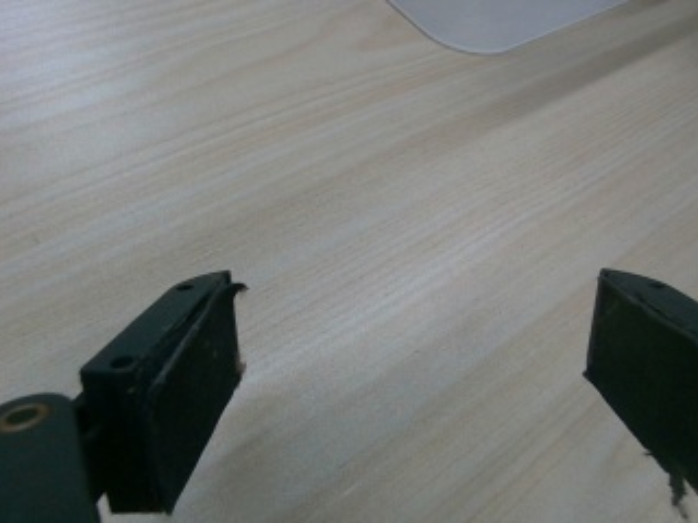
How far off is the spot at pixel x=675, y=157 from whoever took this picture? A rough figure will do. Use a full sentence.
The spot at pixel x=675, y=157 is at a depth of 20cm.
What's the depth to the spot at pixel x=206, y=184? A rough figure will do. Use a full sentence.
Relative to the camera, the spot at pixel x=206, y=184 sits at a depth of 16cm.
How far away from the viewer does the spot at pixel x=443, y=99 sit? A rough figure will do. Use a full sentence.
The depth of the spot at pixel x=443, y=99 is 20cm.
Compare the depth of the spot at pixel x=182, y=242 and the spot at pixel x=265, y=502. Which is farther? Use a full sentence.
Of the pair the spot at pixel x=182, y=242 and the spot at pixel x=265, y=502, the one farther out is the spot at pixel x=182, y=242.
